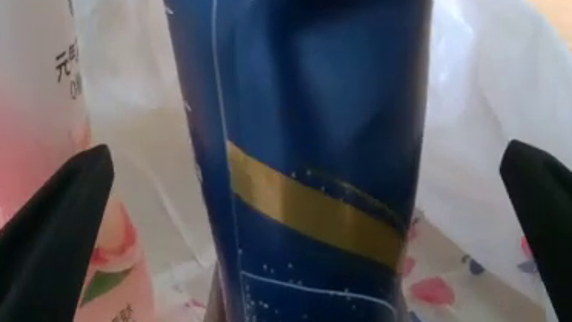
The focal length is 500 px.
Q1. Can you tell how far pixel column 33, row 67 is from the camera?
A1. 0.105 m

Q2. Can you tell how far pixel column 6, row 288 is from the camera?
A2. 0.080 m

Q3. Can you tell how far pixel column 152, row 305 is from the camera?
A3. 0.166 m

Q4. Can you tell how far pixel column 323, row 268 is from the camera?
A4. 0.061 m

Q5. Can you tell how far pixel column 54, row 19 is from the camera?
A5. 0.109 m

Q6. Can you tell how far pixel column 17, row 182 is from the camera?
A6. 0.111 m

